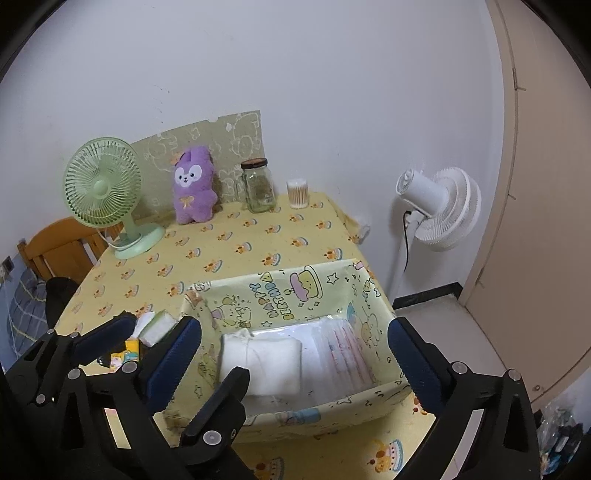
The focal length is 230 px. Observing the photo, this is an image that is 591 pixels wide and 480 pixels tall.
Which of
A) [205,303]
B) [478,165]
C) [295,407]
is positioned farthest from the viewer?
[478,165]

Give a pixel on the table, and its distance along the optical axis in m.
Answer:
(236,266), 0.420 m

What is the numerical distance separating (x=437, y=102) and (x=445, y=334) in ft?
3.596

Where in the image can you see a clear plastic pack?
(340,354)

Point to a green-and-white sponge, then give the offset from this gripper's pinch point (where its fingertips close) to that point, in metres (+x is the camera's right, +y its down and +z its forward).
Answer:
[159,326], offset (-0.170, 0.055, 0.110)

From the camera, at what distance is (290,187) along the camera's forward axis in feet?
1.904

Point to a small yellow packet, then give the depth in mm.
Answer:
(125, 356), 217 mm

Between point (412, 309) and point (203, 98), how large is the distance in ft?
4.489

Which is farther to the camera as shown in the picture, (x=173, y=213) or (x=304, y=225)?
(x=173, y=213)

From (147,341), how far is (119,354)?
62mm

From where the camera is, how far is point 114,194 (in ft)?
1.235

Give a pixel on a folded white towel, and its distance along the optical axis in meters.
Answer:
[258,365], 0.215 meters

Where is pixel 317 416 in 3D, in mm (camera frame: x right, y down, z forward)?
(15, 103, 118)

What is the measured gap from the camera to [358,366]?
0.215 metres

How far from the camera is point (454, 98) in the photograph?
53.3cm

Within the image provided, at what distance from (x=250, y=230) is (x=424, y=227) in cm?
52.2

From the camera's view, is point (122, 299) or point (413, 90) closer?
point (122, 299)

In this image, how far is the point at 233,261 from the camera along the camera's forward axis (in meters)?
0.434

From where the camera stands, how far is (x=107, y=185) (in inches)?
13.89

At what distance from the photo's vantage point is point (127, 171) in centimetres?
38.3

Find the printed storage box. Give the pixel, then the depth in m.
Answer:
(280, 295), 0.251 m

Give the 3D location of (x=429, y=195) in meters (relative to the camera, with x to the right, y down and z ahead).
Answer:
(0.393, -0.171, 0.560)

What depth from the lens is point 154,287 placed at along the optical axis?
386mm
